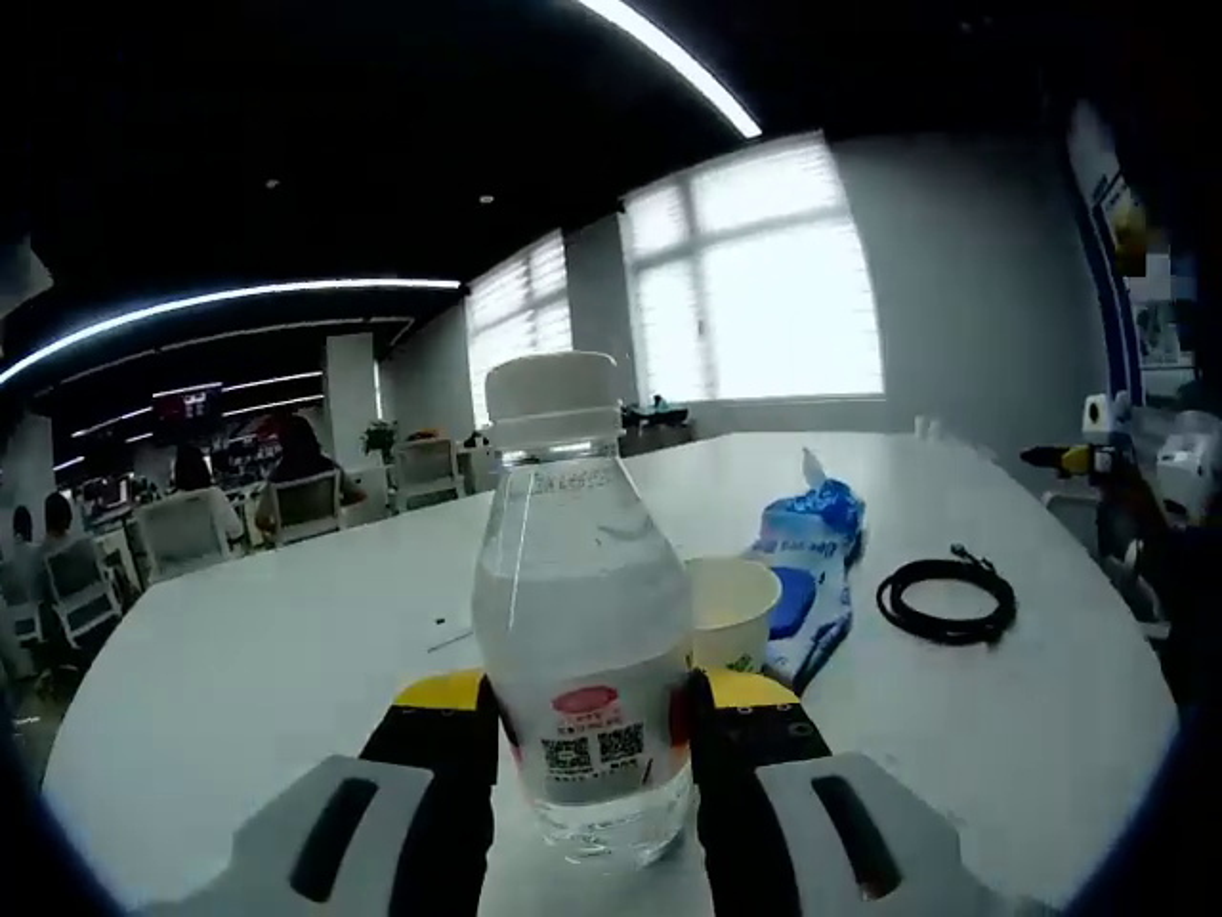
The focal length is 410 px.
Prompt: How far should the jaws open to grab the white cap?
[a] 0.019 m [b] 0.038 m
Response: [a] 0.019 m

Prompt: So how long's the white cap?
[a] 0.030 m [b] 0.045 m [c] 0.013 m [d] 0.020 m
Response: [a] 0.030 m

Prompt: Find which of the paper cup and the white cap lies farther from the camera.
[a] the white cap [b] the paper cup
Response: [b] the paper cup

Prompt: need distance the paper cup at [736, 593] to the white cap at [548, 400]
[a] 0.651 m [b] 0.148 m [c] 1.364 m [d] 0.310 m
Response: [b] 0.148 m

